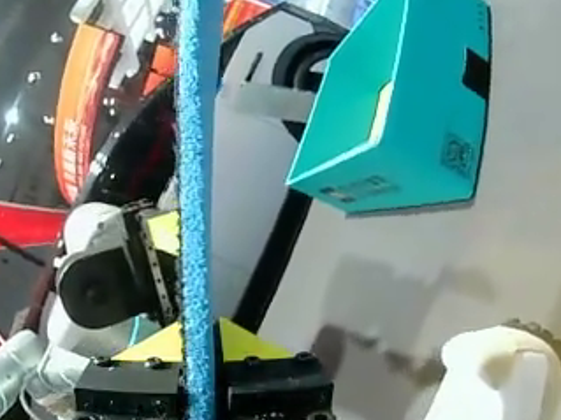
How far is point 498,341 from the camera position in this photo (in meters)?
0.179

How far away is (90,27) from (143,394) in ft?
23.549

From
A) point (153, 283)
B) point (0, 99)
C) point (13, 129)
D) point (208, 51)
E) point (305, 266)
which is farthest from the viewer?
point (13, 129)

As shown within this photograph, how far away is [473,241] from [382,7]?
39.2 cm

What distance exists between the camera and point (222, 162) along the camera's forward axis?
2.596 m

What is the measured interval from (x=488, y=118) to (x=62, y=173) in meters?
6.441

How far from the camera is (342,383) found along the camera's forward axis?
0.481 metres

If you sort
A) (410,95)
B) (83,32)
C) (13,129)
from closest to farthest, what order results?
1. (410,95)
2. (13,129)
3. (83,32)

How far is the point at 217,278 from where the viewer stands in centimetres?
258.2

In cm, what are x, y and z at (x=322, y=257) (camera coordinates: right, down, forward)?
(9.1, 9.9, 78.2)

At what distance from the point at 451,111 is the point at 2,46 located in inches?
245.58

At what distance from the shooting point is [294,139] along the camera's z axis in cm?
279.6

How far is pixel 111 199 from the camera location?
250.0cm

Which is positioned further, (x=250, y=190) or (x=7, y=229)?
(x=7, y=229)

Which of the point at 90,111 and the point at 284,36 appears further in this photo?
the point at 90,111

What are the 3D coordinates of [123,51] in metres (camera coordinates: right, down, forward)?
(-2.727, -2.864, 5.839)

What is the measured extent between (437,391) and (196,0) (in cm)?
37.5

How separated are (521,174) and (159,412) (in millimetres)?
379

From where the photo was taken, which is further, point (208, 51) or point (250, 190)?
point (250, 190)

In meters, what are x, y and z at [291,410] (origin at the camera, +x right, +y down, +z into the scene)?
(0.004, 0.046, 0.077)

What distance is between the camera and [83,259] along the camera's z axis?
27.4cm

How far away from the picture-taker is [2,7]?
3.791 metres

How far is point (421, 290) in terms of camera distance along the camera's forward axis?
1.380 ft
